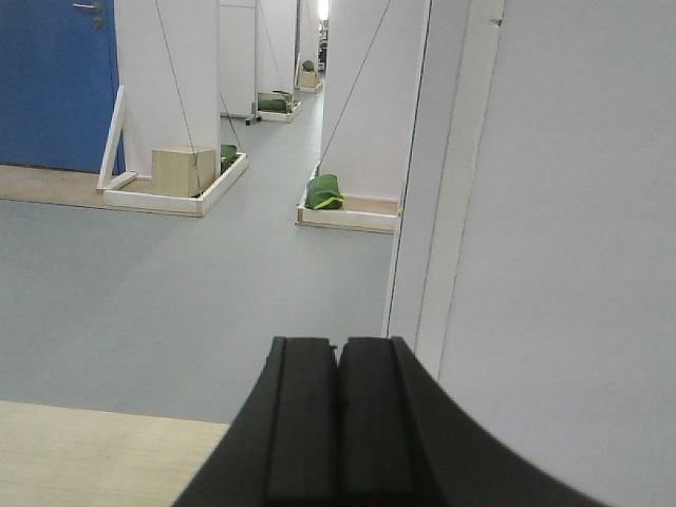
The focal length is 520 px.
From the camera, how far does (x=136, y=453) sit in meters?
1.256

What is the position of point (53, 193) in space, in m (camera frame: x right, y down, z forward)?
(-1.559, -0.225, 2.912)

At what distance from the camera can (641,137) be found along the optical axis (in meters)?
0.492

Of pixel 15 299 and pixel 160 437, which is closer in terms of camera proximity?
pixel 160 437

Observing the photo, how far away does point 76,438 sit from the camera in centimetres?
128.7

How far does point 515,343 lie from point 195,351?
1.308m

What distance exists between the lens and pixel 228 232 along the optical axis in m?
2.596

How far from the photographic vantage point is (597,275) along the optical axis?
0.541m

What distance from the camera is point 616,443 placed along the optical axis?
60.8 centimetres

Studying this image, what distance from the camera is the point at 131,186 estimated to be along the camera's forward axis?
3.101 metres

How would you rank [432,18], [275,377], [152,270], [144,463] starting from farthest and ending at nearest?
[152,270]
[144,463]
[432,18]
[275,377]

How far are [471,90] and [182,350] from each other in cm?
144.2

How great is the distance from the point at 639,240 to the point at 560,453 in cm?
26.9

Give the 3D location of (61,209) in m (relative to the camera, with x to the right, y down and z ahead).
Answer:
(-1.423, -0.130, 2.739)

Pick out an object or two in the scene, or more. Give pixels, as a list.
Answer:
- blue door (53,85)

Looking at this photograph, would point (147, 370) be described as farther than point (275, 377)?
Yes

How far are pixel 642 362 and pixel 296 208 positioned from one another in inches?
98.21

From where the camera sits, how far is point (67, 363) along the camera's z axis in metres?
1.581
